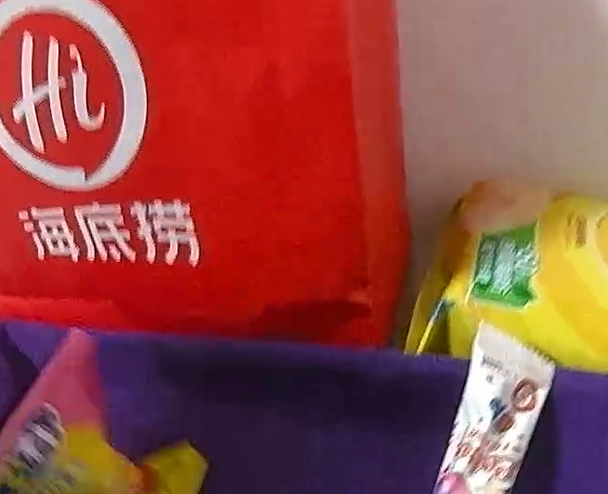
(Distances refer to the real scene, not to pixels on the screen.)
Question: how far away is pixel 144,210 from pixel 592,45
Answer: The vector from pixel 592,45 to pixel 144,210 has a length of 206 mm.

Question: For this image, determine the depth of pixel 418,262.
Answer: In camera coordinates, pixel 418,262 has a depth of 291 mm.

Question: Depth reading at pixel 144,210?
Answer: The camera sees pixel 144,210 at a depth of 213 mm.

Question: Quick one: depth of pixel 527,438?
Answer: The estimated depth of pixel 527,438 from the camera is 179 mm.

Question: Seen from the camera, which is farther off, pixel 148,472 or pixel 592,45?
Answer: Depth comparison of pixel 148,472 and pixel 592,45: the farther is pixel 592,45.

